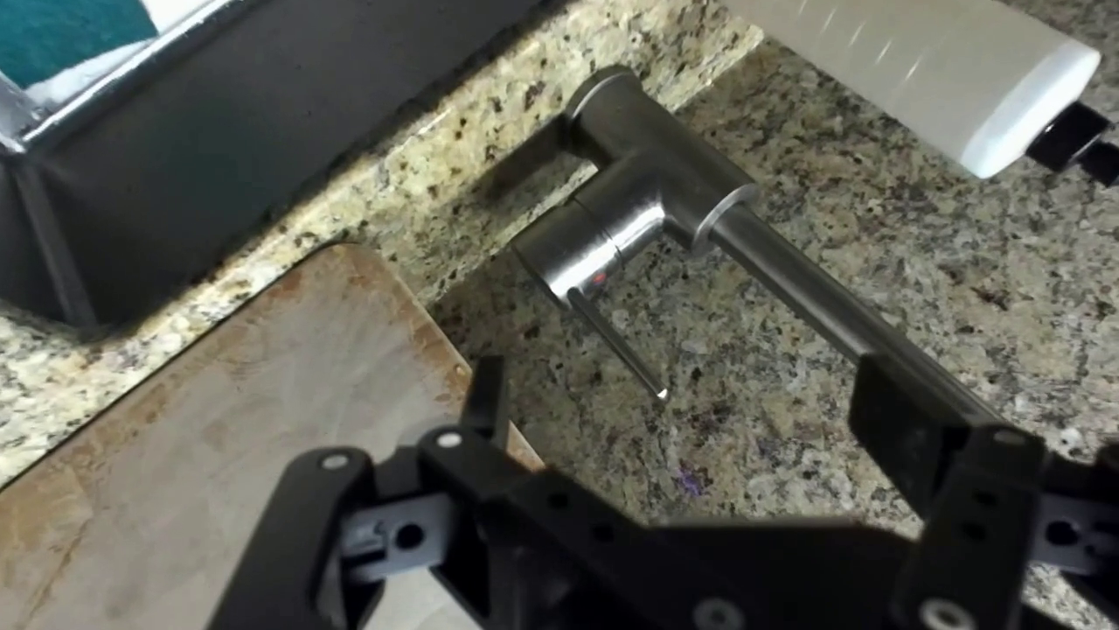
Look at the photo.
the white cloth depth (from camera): 334 mm
